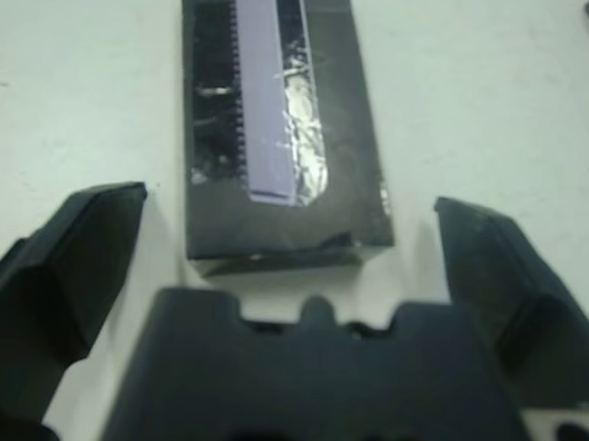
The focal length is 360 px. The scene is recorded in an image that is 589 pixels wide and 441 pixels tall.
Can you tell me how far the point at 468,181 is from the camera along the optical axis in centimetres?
13.1

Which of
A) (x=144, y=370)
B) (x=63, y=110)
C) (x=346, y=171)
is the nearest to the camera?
(x=144, y=370)

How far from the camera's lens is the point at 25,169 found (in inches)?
4.47

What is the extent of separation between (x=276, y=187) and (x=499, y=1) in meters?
0.144

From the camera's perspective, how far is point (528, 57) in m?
0.153

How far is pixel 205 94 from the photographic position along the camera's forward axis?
0.101 metres

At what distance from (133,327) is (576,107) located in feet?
0.597

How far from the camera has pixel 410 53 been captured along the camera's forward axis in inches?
5.75

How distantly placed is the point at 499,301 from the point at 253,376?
60mm

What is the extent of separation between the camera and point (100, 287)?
8.6cm

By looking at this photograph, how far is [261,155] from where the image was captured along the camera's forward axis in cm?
9.8

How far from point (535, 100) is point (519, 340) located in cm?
11.3

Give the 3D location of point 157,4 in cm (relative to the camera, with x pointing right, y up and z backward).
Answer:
(-5.2, 8.2, -13.8)

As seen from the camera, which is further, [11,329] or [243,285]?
[243,285]

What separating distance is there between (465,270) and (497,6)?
132mm

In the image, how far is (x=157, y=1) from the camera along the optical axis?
5.45 inches

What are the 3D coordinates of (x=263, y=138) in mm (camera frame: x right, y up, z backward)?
(-9, 22, -99)

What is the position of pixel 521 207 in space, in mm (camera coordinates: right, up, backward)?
(81, 5, -130)

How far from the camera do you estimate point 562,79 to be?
15.1 centimetres

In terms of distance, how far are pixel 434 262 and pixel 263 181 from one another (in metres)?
0.064

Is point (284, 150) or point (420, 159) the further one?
point (420, 159)

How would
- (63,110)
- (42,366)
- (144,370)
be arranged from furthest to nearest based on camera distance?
(63,110) → (42,366) → (144,370)

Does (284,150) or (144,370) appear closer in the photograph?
(144,370)
